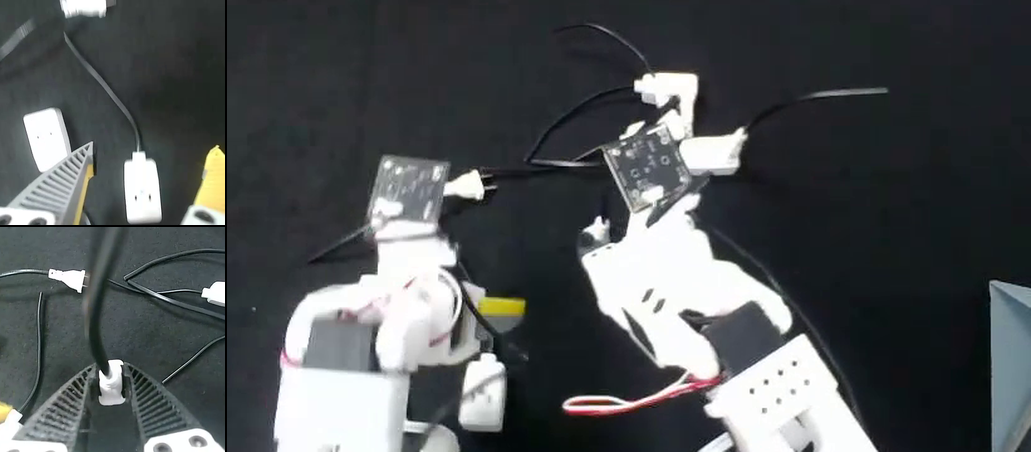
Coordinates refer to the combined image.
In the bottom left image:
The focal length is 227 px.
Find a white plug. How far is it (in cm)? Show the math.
Pixel: (110, 392)
Edges: (109, 359), (112, 405)
Size in pixels = √((112 − 109)² + (405 − 359)²) = 46 px
Real size ≈ 2.7 cm
Depth = focal length × real size ÷ size in pixels = 227 × 2.7 ÷ 46 = 13.3 cm
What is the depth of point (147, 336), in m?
0.237
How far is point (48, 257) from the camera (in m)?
0.282
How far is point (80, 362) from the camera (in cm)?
23.4
